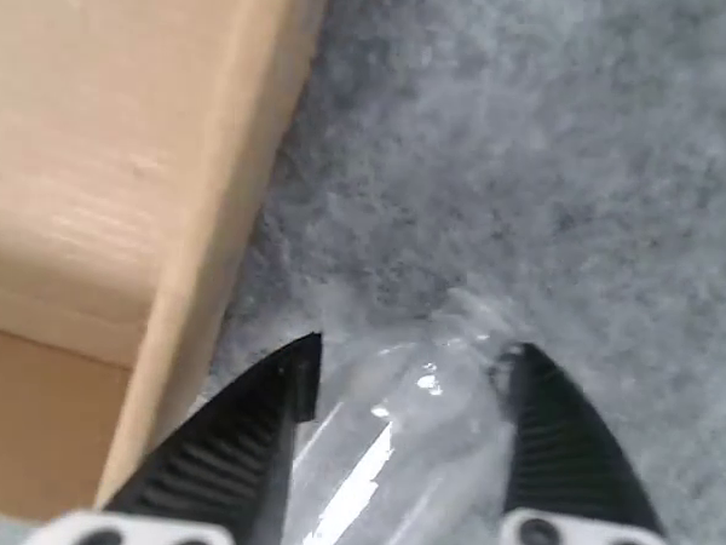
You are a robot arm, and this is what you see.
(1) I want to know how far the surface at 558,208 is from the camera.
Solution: 13 cm
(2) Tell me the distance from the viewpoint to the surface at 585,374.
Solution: 14 cm
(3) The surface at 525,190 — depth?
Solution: 13 cm
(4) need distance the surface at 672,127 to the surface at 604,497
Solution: 9 cm
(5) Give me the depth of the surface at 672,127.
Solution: 13 cm
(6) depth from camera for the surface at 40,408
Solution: 15 cm
